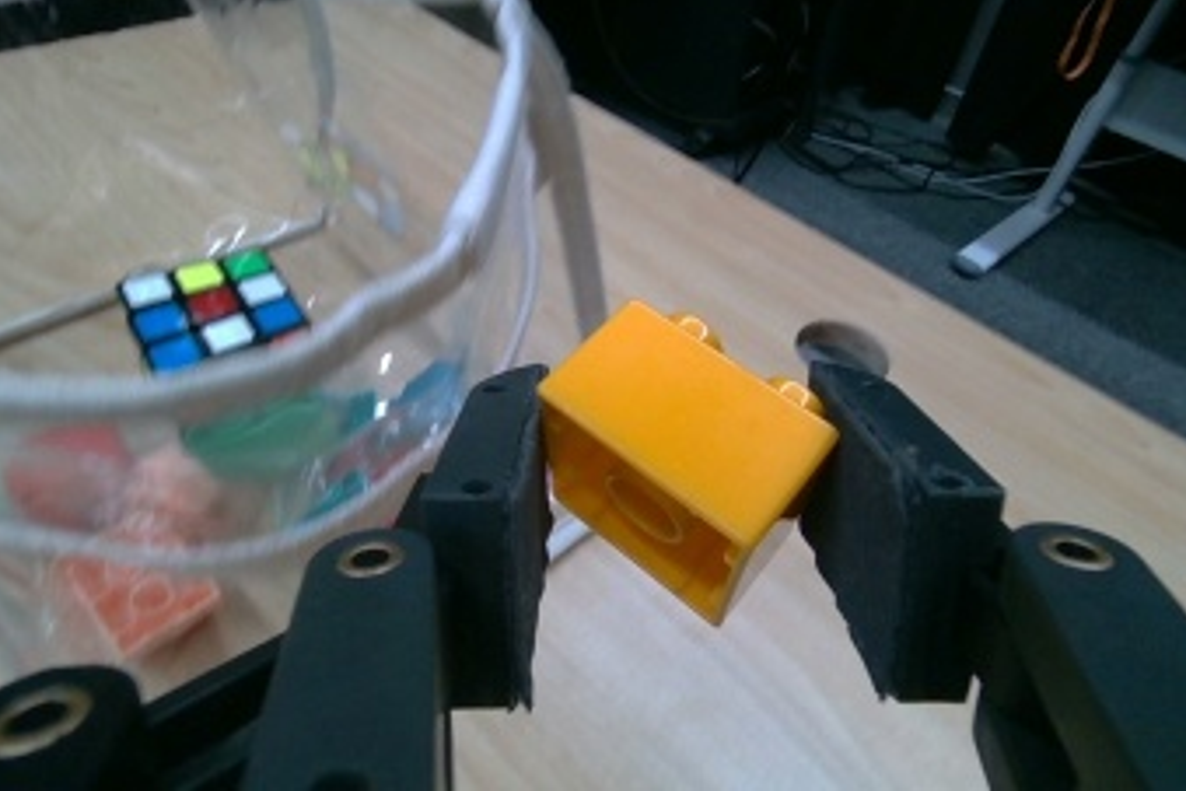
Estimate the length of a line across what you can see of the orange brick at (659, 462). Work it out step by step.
Physical size ≈ 2.7 cm
Endpoints: (607, 537), (730, 362)
Size in pixels = √((730 − 607)² + (537 − 362)²) = 214 px
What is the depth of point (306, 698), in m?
0.05
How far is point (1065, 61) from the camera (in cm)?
127.0
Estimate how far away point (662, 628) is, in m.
0.28
